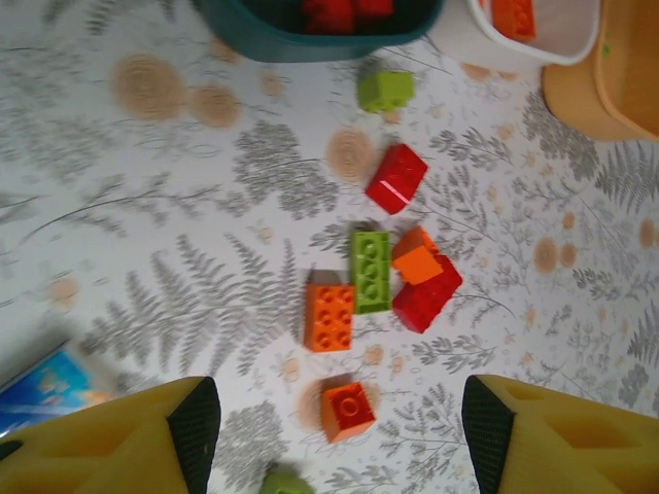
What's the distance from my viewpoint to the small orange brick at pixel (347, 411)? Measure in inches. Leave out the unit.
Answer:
11.7
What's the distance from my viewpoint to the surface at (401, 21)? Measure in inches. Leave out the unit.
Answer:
11.2
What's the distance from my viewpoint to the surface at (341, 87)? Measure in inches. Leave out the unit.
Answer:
12.1
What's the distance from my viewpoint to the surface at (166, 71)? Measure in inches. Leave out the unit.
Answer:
9.8
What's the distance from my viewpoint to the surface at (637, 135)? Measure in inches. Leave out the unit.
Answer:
15.9
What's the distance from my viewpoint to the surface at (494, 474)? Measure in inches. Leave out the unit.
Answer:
3.0
